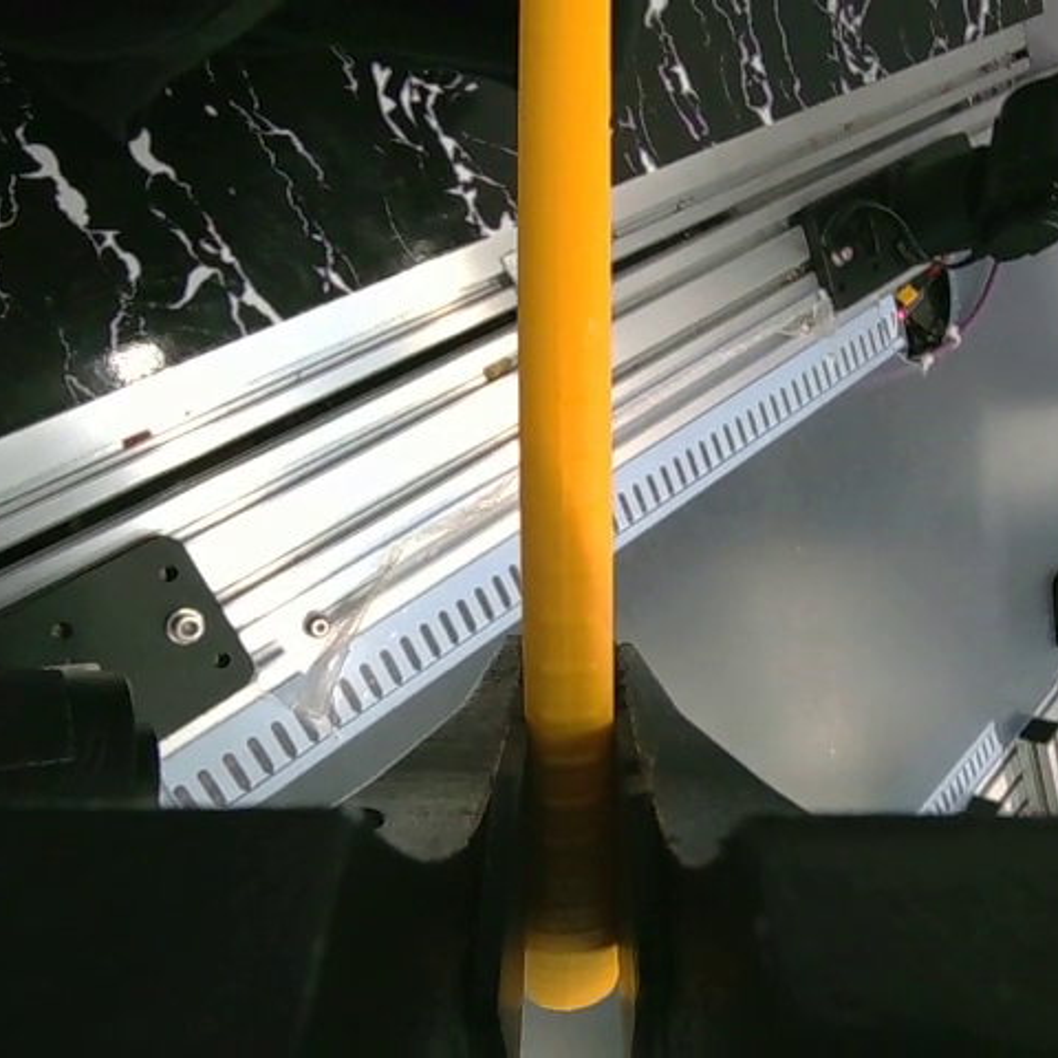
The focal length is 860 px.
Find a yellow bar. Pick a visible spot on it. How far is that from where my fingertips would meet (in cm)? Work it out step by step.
Where the fingertips would meet: at (580, 648), depth ≈ 14.9 cm
Yellow bar: at (567, 177), depth ≈ 9.5 cm
Ahead = object depth - fingertip depth = 9.5 - 14.9 = -5.4 cm
Right of the fingertips ≈ -0.1 cm
Down from the fingertips ≈ -5.9 cm
Total distance = sqrt(ahead^2 + right^2 + down^2) = sqrt((-5.4)^2 + (-0.1)^2 + (-5.9)^2) = 8.0 cm
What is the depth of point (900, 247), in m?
0.577
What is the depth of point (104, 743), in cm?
20.2
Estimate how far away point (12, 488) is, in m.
0.300
